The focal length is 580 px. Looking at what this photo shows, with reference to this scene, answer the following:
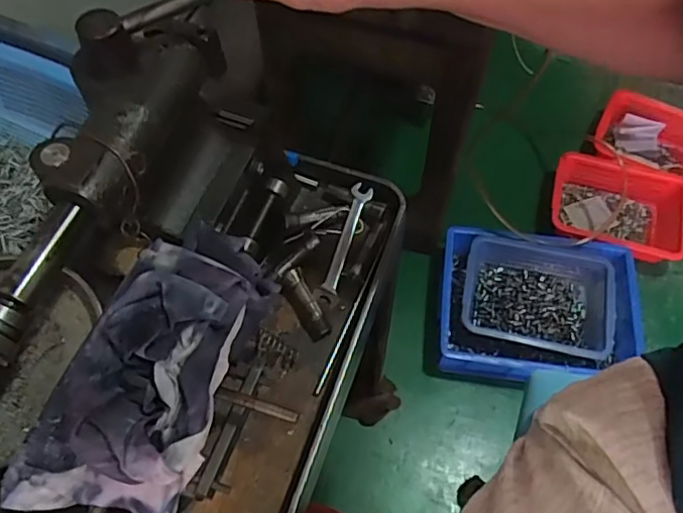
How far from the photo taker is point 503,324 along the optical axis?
123.4cm

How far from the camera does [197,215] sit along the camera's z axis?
491 millimetres

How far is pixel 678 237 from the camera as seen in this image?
1.337 meters

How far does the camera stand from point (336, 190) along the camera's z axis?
66.8 centimetres

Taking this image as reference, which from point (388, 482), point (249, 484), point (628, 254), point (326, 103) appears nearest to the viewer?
point (249, 484)

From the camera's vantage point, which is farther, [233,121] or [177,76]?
[233,121]

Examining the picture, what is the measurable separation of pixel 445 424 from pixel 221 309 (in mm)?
948

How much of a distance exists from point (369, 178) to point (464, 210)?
2.264 feet

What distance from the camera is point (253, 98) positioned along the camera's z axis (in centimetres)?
161.7

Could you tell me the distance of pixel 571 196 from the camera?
1.430 meters

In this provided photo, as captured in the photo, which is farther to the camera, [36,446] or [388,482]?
[388,482]

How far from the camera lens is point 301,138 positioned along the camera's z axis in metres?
1.767

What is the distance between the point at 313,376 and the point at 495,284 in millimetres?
813

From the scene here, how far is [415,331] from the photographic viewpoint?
1.307m

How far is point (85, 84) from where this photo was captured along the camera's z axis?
424 mm

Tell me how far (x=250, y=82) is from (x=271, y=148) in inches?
10.87

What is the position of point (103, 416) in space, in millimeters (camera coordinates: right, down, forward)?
(-124, 83, 310)

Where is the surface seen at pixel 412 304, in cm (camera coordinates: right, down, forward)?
(16.3, 11.1, 134.2)

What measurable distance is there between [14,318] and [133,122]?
0.148 m

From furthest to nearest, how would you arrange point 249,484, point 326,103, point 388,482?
point 326,103
point 388,482
point 249,484

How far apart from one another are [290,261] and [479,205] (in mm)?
769

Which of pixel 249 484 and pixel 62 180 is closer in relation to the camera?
pixel 62 180

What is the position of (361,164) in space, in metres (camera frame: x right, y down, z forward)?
(0.065, -0.295, 1.865)
